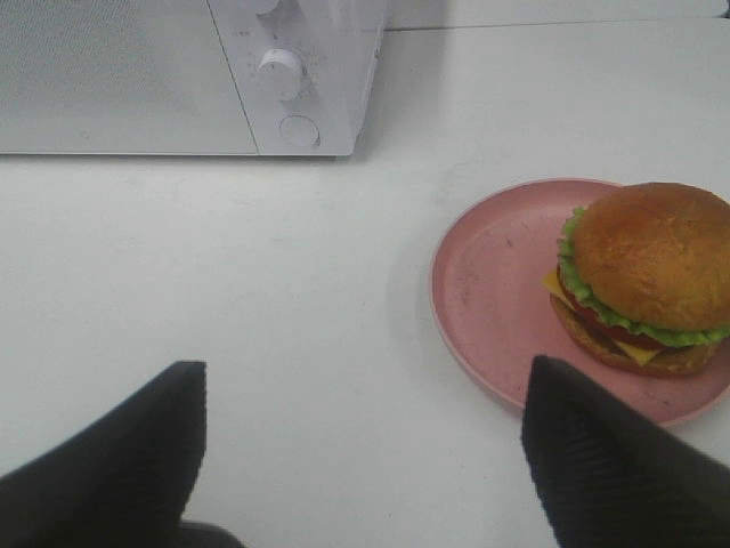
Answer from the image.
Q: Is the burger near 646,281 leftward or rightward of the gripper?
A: For alignment with the burger near 646,281, the direction of travel is right.
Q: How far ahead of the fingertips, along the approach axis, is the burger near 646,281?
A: Projected onto the approach axis, the distance from the fingertips to the burger near 646,281 comes to 18.7 centimetres.
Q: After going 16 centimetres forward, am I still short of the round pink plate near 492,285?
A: Yes.
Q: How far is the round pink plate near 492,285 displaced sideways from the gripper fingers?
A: In the left-right direction, the round pink plate near 492,285 is displaced from the claw by 10.3 centimetres right.
